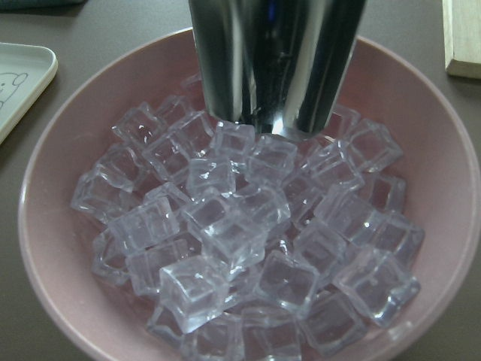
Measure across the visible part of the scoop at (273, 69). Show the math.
Physical span ≈ 5.3 cm
Edges: (200, 69), (346, 69)
Span in pixels = 346 − 200 = 146 px
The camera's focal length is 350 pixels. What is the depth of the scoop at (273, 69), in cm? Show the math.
Distance from the camera = focal length × physical span ÷ span in pixels = 350 × 5.3 ÷ 146 = 12.7 cm
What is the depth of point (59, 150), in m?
0.209
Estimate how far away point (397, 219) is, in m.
0.180
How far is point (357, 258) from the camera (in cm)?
16.7
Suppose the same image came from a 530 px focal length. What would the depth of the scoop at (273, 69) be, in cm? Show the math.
Distance from the camera = focal length × physical span ÷ span in pixels = 530 × 5.3 ÷ 146 = 19.2 cm
